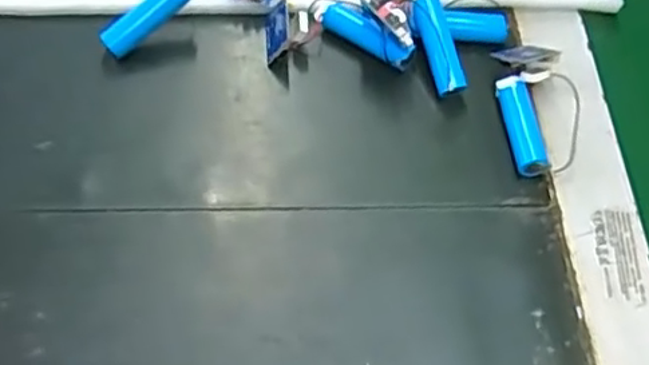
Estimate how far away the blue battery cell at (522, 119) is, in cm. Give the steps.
Edges: (513, 75), (531, 177)
Real size ~ 4.9 cm
Apparent size = sqrt((531 - 513)**2 + (177 - 75)**2) = 104 px
Focal length ~ 770 px
Depth = focal length * real size / apparent size = 770 * 4.9 / 104 = 36.3 cm
